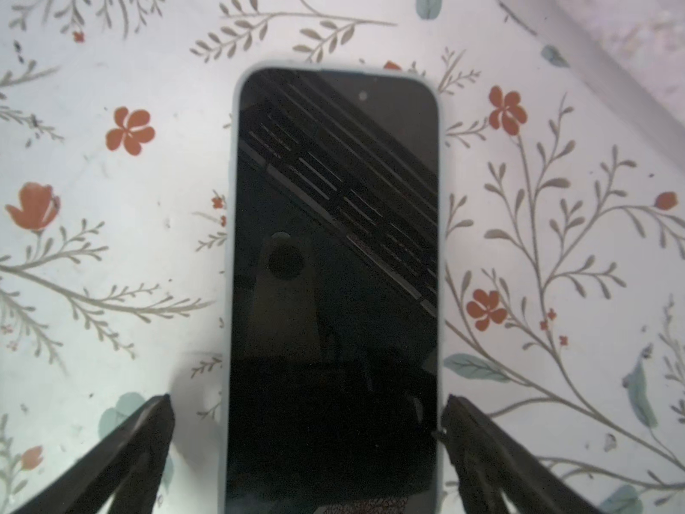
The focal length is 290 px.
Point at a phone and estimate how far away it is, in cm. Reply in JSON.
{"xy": [331, 400], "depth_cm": 10.1}
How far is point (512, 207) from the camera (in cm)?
11.6
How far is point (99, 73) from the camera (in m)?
0.10
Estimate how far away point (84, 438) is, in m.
0.10
